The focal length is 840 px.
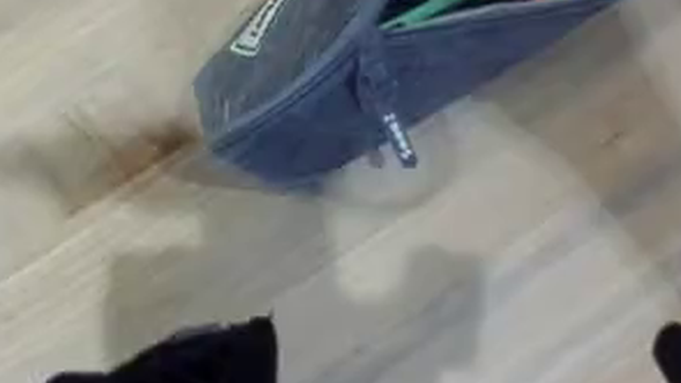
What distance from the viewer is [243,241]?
0.430 metres

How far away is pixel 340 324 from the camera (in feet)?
1.440

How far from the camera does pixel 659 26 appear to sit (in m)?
0.485

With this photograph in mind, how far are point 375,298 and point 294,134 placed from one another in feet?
0.362

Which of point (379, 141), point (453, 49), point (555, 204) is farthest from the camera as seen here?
point (555, 204)

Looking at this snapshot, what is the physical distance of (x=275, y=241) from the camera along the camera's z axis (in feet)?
1.422

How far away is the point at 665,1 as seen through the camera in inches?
19.13

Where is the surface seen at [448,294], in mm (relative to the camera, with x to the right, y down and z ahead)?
(58, 55, 452)

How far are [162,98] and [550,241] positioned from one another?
220 mm

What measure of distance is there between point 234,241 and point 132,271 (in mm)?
54

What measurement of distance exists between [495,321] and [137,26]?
24.2cm

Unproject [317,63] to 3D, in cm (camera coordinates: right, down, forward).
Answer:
(-1.0, -5.2, 35.3)

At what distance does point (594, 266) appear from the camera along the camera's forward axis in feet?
1.546

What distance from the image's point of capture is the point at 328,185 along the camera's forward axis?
441 mm

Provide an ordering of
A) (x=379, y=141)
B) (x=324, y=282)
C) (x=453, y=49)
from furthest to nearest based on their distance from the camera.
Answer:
1. (x=324, y=282)
2. (x=379, y=141)
3. (x=453, y=49)

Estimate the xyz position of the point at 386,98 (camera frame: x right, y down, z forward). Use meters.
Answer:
(0.020, -0.040, 0.373)

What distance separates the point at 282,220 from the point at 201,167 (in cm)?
4.9

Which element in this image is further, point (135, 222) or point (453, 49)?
point (135, 222)

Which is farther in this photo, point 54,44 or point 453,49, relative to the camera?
point 54,44

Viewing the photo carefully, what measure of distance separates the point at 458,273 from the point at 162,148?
6.65 inches

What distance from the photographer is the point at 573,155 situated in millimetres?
471

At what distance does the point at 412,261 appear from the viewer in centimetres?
44.9
